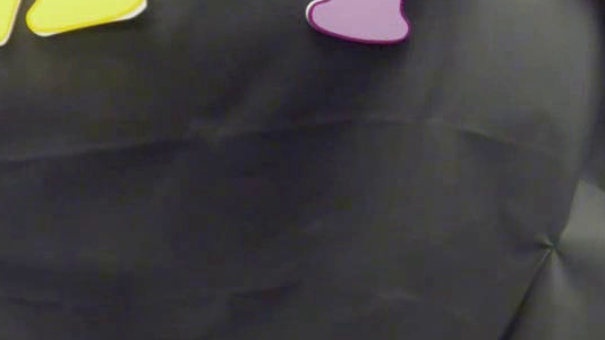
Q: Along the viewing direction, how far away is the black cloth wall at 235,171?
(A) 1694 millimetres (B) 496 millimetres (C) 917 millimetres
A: (B) 496 millimetres
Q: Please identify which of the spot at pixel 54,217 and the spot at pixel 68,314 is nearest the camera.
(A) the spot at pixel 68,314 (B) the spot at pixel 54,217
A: (B) the spot at pixel 54,217
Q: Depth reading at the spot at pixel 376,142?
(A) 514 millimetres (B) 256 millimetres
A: (A) 514 millimetres
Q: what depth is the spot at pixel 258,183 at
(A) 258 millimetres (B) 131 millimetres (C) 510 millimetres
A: (C) 510 millimetres
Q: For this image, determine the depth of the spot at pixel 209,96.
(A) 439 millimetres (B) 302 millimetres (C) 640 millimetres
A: (A) 439 millimetres
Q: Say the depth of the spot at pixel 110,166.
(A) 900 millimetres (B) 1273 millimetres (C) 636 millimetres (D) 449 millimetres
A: (D) 449 millimetres
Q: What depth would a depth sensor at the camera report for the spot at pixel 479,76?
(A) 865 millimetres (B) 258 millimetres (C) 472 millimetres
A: (C) 472 millimetres
